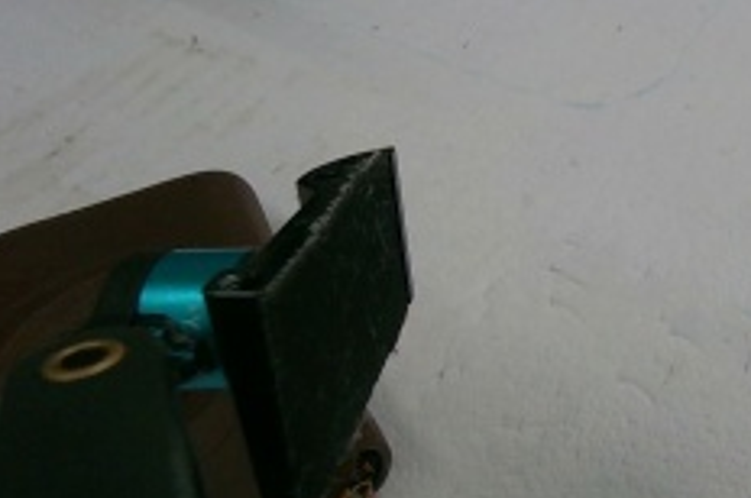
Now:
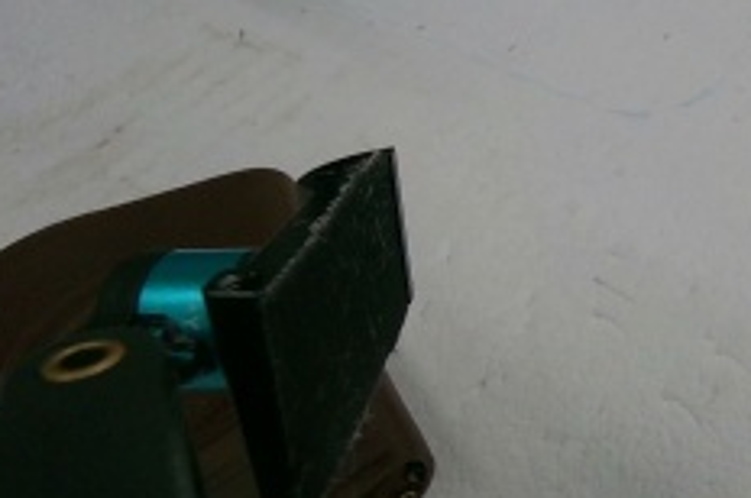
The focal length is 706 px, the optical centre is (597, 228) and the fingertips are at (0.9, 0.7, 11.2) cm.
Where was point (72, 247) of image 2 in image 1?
[22, 255]
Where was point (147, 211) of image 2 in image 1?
[97, 217]
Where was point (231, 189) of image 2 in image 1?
[184, 192]
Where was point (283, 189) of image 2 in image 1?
[238, 191]
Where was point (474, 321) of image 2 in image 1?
[431, 313]
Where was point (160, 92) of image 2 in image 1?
[112, 100]
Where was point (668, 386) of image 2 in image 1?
[624, 368]
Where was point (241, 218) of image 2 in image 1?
[195, 221]
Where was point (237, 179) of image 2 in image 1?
[191, 182]
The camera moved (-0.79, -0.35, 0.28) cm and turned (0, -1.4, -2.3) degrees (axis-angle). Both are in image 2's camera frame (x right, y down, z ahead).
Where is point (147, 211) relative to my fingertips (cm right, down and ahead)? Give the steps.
In image 1: (97, 217)
Lens distortion: small
With the camera's turn undone = (97, 217) rotated by (0, 1.4, 2.3) degrees = (123, 198)
Parallax in x = 123 - 147 = -24 px
Pixels from centre = 123 - 597 = -474 px
Depth = (focal length * move right - pixels from centre * move ahead) / parallax = (706 * (-0.79) - (-474) * 0.28) / (-24) = (-557.74 - (-132.72)) / (-24) = -425.02 / (-24) = 17.7 cm
Right of the camera = (x - centre x) * depth / focal length = (147 - 597) * 17.7 / 706 = -11.3 cm
Down from the camera = (y - centre y) * depth / focal length = (211 - 228) * 17.7 / 706 = -0.4 cm
Offset = (right, down, depth) - fingertips = (-11.3, -0.4, 17.7) - (0.9, 0.7, 11.2) = (-12.2, -1.1, 6.5) cm
Between the fingers? no
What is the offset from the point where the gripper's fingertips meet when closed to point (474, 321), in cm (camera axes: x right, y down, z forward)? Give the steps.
In image 1: (431, 313)
Lens distortion: small
With the camera's turn undone = (431, 313) rotated by (0, 1.4, 2.3) degrees = (446, 306)
Parallax in x = 446 - 474 = -28 px
Pixels from centre = 446 - 597 = -151 px
Depth = (focal length * move right - pixels from centre * move ahead) / parallax = (706 * (-0.79) - (-151) * 0.28) / (-28) = (-557.74 - (-42.28)) / (-28) = -515.46 / (-28) = 18.4 cm
Right of the camera = (x - centre x) * depth / focal length = (474 - 597) * 18.4 / 706 = -3.2 cm
Down from the camera = (y - centre y) * depth / focal length = (321 - 228) * 18.4 / 706 = 2.4 cm
Offset = (right, down, depth) - fingertips = (-3.2, 2.4, 18.4) - (0.9, 0.7, 11.2) = (-4.1, 1.7, 7.2) cm
Between the fingers? no
